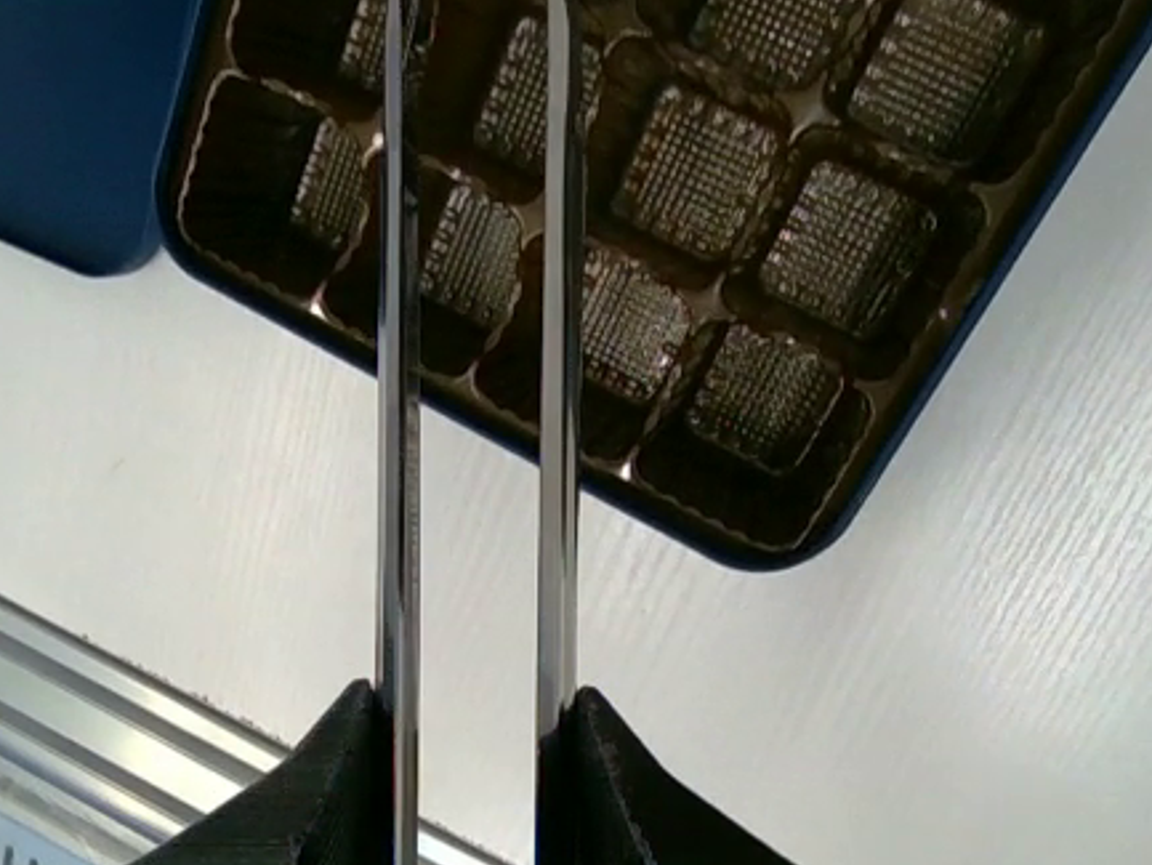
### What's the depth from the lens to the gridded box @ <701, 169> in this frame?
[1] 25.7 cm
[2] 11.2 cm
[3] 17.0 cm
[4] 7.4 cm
1

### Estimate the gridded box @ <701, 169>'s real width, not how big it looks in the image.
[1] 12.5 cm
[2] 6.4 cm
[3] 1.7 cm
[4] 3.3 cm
4

